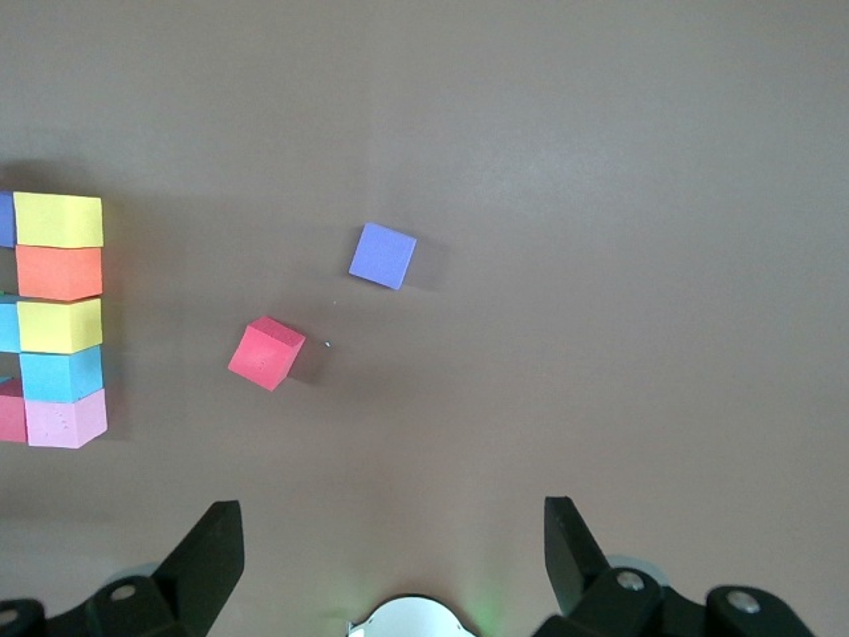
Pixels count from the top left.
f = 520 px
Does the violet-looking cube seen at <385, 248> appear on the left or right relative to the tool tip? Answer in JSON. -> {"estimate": "left"}
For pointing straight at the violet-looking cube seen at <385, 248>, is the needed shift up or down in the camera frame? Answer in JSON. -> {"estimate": "up"}
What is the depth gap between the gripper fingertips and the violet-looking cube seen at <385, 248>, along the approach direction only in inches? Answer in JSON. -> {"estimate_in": 16.9}
